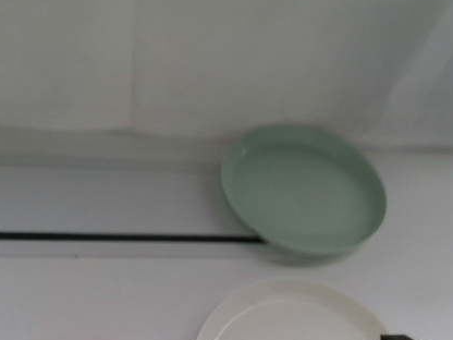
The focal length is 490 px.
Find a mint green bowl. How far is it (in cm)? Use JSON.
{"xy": [304, 192], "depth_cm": 56.7}
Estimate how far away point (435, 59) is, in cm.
53.5
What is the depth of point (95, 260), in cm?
47.5
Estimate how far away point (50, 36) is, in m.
0.467
